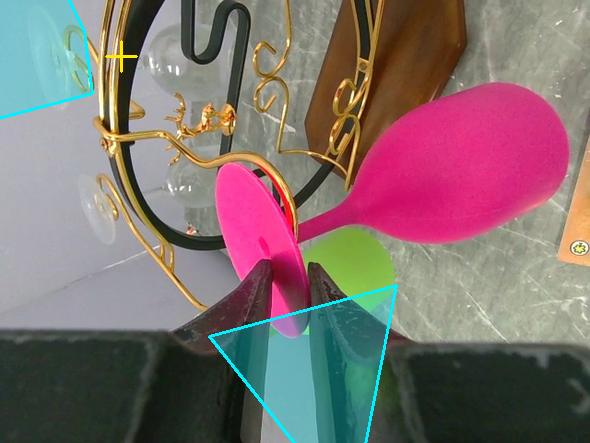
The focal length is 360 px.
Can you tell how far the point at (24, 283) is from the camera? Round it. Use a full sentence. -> The point at (24, 283) has a depth from the camera of 0.53 metres.
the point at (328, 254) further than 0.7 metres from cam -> No.
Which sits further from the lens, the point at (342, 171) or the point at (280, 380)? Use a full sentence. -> Checking the point at (280, 380) against the point at (342, 171), the farther from the camera turns out to be the point at (280, 380).
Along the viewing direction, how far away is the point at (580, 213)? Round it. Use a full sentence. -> The point at (580, 213) appears at a camera distance of 0.31 metres.
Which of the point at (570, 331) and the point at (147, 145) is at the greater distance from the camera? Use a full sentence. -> Of the point at (570, 331) and the point at (147, 145), the more remote from the camera is the point at (147, 145).
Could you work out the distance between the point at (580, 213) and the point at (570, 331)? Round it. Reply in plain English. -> Straight-line distance, the point at (580, 213) to the point at (570, 331): 0.12 metres.
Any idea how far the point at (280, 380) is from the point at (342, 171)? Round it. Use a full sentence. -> distance from the point at (280, 380) to the point at (342, 171) is roughly 0.32 metres
